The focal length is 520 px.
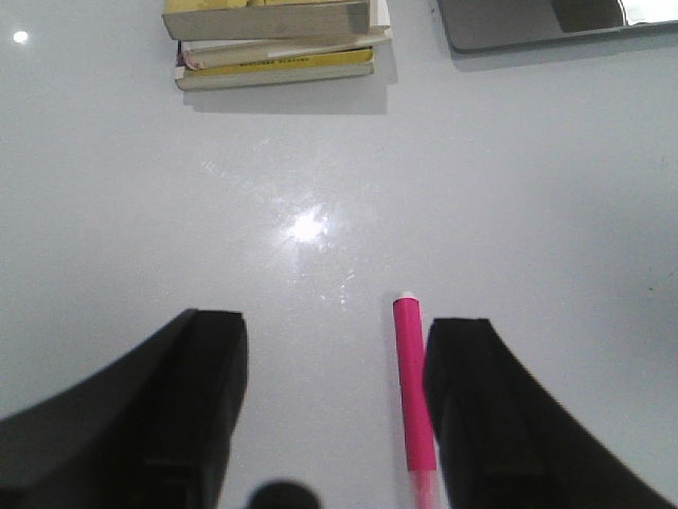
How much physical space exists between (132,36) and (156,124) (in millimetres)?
102

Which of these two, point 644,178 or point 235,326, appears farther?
point 644,178

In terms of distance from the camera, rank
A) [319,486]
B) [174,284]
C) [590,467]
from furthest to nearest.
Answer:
[174,284]
[319,486]
[590,467]

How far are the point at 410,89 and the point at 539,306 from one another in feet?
0.61

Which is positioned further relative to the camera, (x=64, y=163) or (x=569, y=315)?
(x=64, y=163)

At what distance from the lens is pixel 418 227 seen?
1.128 ft

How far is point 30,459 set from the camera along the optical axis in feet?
0.21

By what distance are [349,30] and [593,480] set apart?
347 millimetres

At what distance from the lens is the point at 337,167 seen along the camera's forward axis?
37.1cm

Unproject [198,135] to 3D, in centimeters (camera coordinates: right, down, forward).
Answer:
(-10.6, -7.2, 39.2)

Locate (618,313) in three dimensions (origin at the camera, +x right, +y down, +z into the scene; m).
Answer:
(0.165, 0.049, 0.310)

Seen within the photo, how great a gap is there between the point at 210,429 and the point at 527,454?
0.156ft

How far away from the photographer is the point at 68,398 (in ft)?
0.25

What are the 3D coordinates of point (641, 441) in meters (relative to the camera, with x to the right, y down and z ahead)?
(0.160, 0.112, 0.278)

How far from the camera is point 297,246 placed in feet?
1.13

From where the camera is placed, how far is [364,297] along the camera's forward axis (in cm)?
32.5

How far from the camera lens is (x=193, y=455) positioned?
0.08 meters

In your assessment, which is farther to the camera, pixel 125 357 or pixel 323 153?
pixel 323 153

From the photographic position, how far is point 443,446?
96 mm

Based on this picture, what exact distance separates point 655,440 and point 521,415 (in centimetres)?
25.2

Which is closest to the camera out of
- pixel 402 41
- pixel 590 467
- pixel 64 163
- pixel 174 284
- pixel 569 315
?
pixel 590 467

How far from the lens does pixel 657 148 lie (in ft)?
1.18

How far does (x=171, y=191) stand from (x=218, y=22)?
12.3 cm
